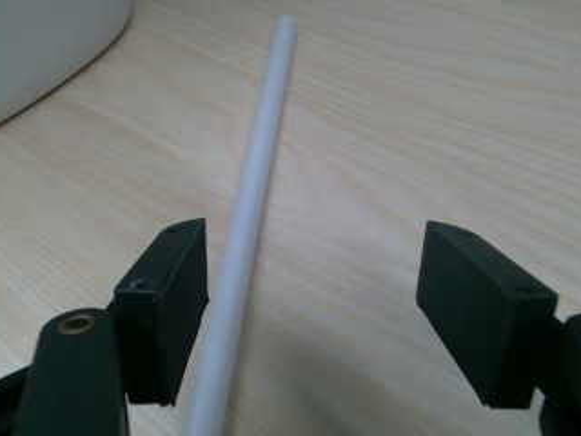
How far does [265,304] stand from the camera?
14.1cm

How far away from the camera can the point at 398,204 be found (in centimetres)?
16.3

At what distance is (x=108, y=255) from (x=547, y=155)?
0.190 m

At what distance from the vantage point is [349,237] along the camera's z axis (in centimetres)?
15.6

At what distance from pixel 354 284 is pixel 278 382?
4.4cm

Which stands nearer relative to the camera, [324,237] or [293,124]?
[324,237]

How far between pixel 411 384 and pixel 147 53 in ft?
0.691

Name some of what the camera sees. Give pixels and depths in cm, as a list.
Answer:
- white stick (249, 218): 15.3 cm

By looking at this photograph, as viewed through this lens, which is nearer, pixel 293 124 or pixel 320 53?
pixel 293 124

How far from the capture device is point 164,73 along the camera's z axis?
0.689 ft

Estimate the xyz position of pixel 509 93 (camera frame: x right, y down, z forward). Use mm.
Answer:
(107, -61, 196)

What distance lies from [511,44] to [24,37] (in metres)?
0.246

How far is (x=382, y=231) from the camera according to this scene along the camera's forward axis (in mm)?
157

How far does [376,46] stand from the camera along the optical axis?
0.218 meters

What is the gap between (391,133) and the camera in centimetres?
18.4

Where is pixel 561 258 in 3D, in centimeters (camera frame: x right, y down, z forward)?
(10.1, 1.5, 15.0)

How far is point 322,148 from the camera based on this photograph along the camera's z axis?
180 mm

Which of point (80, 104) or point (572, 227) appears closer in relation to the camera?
point (572, 227)
